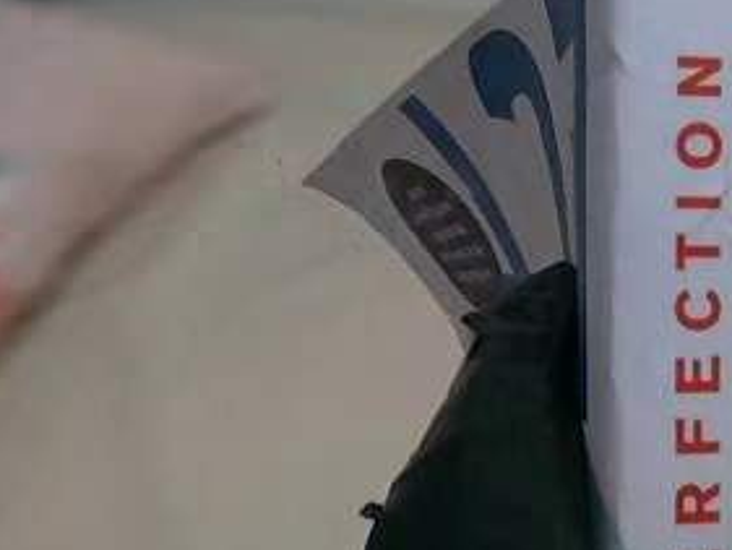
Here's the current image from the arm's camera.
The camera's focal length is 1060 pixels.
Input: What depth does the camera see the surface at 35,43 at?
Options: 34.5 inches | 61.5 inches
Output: 34.5 inches
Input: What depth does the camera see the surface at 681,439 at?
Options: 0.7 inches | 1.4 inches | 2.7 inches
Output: 2.7 inches
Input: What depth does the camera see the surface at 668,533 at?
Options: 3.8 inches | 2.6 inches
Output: 2.6 inches
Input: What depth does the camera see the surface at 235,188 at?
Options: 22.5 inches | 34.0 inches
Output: 34.0 inches
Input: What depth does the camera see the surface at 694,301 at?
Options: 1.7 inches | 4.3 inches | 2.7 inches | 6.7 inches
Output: 2.7 inches
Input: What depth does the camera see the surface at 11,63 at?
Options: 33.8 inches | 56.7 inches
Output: 33.8 inches
